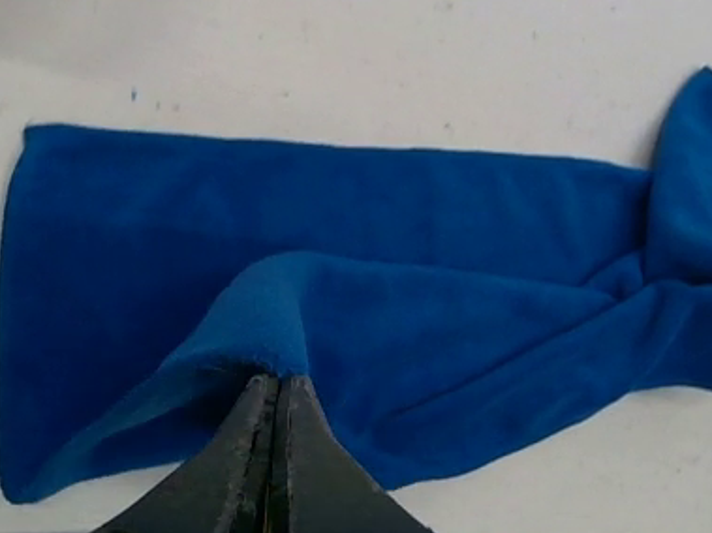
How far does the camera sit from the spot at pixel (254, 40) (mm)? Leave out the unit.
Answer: 328
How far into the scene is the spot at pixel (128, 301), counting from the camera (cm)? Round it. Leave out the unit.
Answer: 28
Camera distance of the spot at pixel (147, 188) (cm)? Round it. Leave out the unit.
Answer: 29
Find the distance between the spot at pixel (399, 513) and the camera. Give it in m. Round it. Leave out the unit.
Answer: 0.08
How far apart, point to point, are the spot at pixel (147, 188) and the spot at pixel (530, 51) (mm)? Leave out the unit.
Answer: 234
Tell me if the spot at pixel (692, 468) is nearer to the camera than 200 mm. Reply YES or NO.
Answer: NO.
